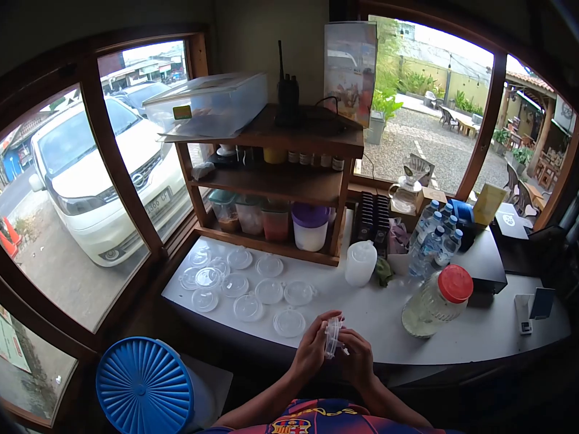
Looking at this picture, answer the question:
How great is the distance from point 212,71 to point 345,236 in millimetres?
891

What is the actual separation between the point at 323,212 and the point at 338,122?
0.925ft

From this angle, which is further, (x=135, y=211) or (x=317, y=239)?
(x=317, y=239)

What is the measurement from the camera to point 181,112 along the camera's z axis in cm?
44.9

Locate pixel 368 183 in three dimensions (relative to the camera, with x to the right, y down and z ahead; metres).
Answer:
(0.351, -0.147, 0.942)

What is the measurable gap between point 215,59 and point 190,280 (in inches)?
36.00

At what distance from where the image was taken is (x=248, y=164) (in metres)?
0.772

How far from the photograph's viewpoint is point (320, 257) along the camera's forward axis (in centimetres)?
77.9

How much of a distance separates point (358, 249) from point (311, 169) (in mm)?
315

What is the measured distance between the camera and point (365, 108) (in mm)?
526

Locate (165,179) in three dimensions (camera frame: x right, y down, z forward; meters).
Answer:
(-1.347, -0.399, 2.124)

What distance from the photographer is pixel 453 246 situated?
62.0 centimetres

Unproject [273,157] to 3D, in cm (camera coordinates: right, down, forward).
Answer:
(-5.5, -21.2, 77.5)

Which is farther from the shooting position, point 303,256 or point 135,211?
point 303,256

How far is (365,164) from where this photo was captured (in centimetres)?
363.1

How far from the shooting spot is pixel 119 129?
1.954m

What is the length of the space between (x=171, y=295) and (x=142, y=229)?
251 mm

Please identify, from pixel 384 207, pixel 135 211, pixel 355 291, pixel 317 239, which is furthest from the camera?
pixel 384 207

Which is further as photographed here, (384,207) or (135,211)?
(384,207)

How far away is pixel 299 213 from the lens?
2.330 ft

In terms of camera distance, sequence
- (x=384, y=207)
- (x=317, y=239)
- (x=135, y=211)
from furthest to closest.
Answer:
(x=384, y=207) → (x=317, y=239) → (x=135, y=211)

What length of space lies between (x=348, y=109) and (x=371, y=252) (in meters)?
0.434

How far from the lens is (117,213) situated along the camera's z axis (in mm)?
1640
